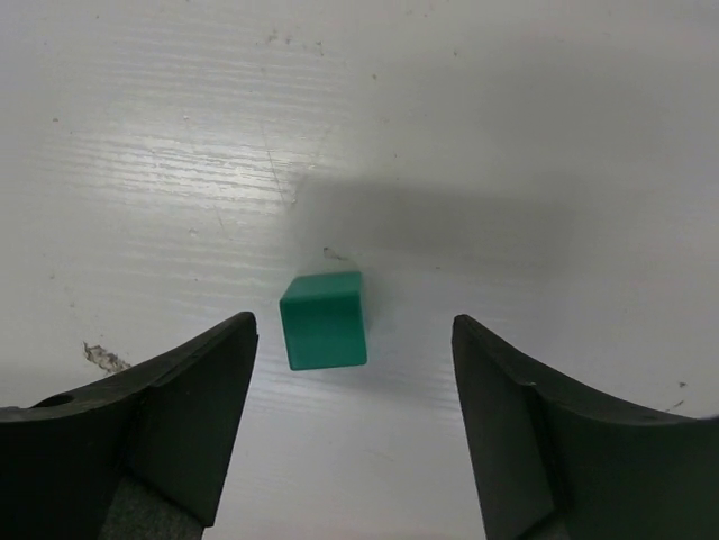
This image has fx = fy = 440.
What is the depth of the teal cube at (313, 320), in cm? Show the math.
True span ≈ 3.0 cm
Opposite edges: (282, 323), (363, 317)
Apparent span = √((363 − 282)² + (323 − 317)²) = 81 px
Distance = focal length × true span / apparent span = 440 × 3.0 / 81 = 16.3 cm
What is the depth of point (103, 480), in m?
0.064
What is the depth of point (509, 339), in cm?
19.4
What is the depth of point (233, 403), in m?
0.122
